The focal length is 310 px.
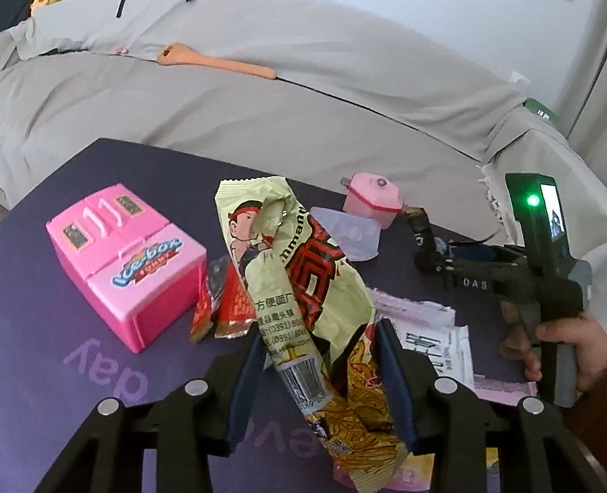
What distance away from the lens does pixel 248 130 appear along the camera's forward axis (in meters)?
0.497

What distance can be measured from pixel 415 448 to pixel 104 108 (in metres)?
0.720

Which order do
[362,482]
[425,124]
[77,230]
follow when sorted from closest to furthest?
[362,482], [77,230], [425,124]

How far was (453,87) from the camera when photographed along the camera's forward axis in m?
0.715

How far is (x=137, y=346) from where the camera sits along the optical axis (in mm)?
160

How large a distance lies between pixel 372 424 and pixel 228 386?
64mm

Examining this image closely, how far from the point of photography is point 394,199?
1.055 feet

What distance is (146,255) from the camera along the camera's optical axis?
0.167m

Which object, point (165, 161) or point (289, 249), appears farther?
point (165, 161)

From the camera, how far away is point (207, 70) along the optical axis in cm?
71.9

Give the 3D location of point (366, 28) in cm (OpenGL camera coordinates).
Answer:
(17.0, 62.0, -68.9)

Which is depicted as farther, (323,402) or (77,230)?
(77,230)

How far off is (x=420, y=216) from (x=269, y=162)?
0.817 ft

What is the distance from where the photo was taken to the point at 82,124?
45.4 cm

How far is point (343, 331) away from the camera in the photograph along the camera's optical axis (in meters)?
0.112

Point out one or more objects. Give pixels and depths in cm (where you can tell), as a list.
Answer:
- pink toy fridge [124, 267]: 15.6 cm
- noodle wrapper [307, 298]: 11.9 cm
- dark purple table [26, 337]

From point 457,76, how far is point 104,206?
2.959 feet

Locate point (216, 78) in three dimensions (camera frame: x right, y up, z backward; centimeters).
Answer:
(-22.7, 42.9, -67.2)
